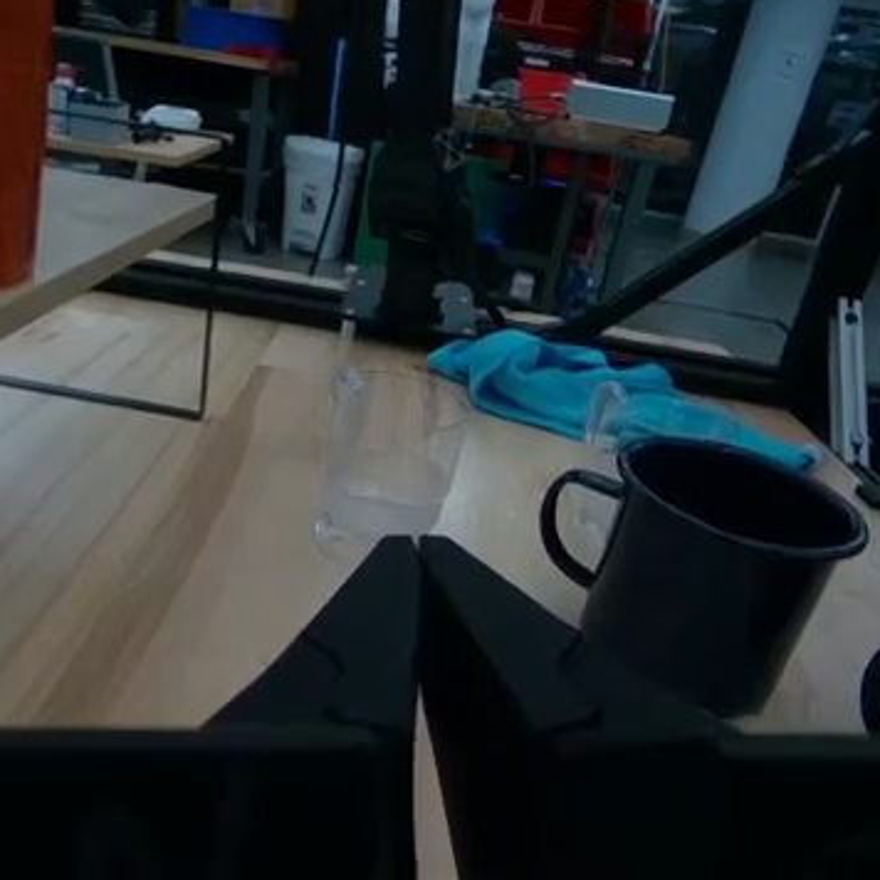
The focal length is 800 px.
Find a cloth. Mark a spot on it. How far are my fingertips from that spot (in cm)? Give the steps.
Where the fingertips would meet: at (428, 582), depth ≈ 11.0 cm
Cloth: at (532, 376), depth ≈ 63.1 cm
Ahead = object depth − fingertip depth = 63.1 − 11.0 = 52.1 cm
Right of the fingertips ≈ 13.1 cm
Down from the fingertips ≈ -7.1 cm
Straight-line distance = √(ahead² + right² + down²) = √(52.1² + 13.1² + (-7.1)²) = 54.2 cm
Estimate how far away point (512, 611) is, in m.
0.081
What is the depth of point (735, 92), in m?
4.348
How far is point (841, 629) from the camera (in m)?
0.426
